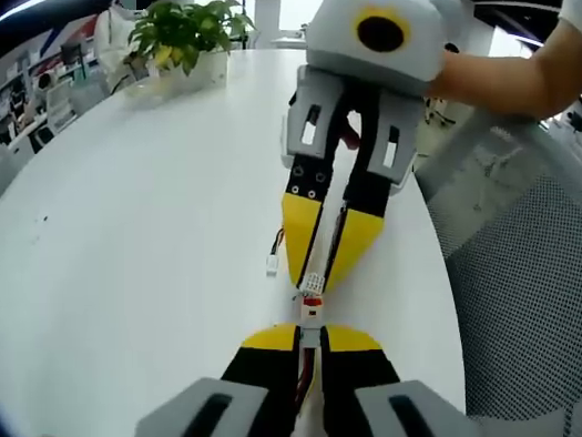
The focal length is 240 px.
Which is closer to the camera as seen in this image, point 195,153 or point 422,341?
point 422,341

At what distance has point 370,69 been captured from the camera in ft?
0.339

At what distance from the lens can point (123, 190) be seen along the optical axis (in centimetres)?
27.9

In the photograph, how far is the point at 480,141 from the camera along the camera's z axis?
0.221 meters

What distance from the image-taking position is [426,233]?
0.233 meters

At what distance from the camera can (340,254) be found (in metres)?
0.118

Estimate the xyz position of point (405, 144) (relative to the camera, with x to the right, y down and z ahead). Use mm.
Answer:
(65, -43, 119)

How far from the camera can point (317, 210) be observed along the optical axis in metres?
0.119

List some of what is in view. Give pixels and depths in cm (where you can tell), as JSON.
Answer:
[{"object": "white JST connector", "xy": [313, 283], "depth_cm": 12.1}, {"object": "potted plant", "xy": [189, 36], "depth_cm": 45.1}, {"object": "white table", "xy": [128, 230], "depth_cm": 22.8}, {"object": "grey mesh chair", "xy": [537, 296]}]

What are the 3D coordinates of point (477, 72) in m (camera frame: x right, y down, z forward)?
(0.214, -0.174, 0.168)

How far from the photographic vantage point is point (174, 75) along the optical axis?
526mm

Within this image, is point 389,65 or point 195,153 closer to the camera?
point 389,65

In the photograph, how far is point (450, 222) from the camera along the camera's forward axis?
253 millimetres

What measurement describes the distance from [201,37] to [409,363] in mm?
790

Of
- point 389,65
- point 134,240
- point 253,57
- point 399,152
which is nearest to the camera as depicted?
point 389,65

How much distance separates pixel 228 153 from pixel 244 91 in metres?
0.343

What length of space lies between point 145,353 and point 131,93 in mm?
735

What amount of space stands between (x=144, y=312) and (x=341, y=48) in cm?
24.0
